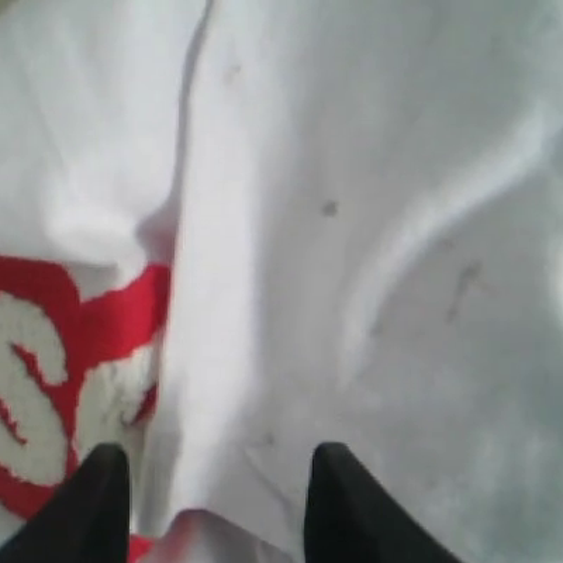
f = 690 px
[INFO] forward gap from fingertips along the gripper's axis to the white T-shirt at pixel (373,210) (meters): 0.05
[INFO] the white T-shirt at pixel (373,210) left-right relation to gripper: right
